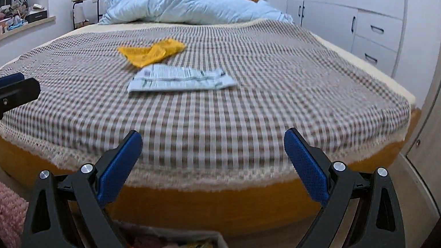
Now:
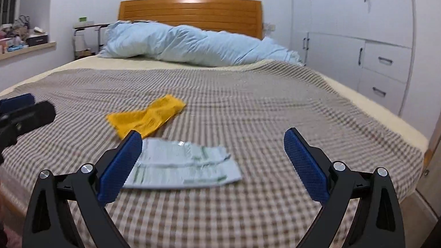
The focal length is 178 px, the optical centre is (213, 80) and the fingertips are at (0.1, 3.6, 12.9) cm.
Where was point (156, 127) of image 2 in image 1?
[160, 57]
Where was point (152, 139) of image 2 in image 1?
[157, 64]
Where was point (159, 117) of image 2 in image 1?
[163, 50]
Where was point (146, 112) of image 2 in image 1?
[152, 48]
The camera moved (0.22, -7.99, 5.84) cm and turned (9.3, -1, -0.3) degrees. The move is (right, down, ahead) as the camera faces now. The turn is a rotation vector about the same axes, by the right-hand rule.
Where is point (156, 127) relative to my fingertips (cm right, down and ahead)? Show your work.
Same point in image 1: (160, 57)
Lens distortion: too large to triangulate
Depth by eye ≈ 31.8 cm
Right of the camera ≈ -11.0 cm
Down from the camera ≈ 9.2 cm
From the fingertips = (right, down, depth) - fingertips = (-11.0, 9.2, 31.8) - (0.1, 3.6, 12.9) = (-11.1, 5.6, 18.9) cm
Between the fingers? no
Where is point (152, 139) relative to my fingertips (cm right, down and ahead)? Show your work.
Same point in image 1: (157, 64)
Lens distortion: too large to triangulate
Depth by eye ≈ 29.6 cm
Right of the camera ≈ -11.2 cm
Down from the camera ≈ 10.8 cm
From the fingertips = (right, down, depth) - fingertips = (-11.2, 10.8, 29.6) - (0.1, 3.6, 12.9) = (-11.3, 7.2, 16.7) cm
Between the fingers? no
